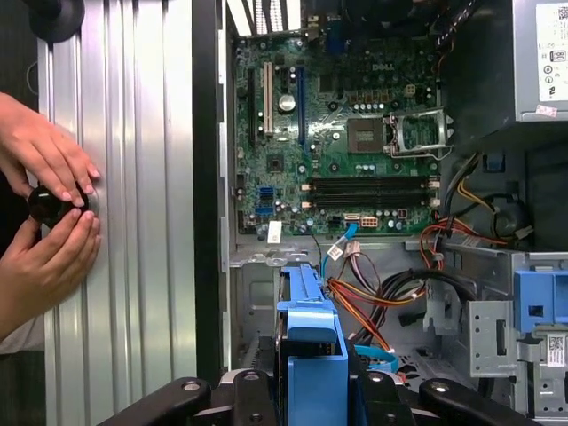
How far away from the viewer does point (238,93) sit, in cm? 43.0 cm.
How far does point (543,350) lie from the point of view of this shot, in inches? 10.6 in.
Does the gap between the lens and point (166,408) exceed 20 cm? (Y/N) N.
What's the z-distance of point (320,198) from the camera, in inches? 16.7 in.
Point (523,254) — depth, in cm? 27.6 cm.
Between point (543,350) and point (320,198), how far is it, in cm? 25.4 cm.
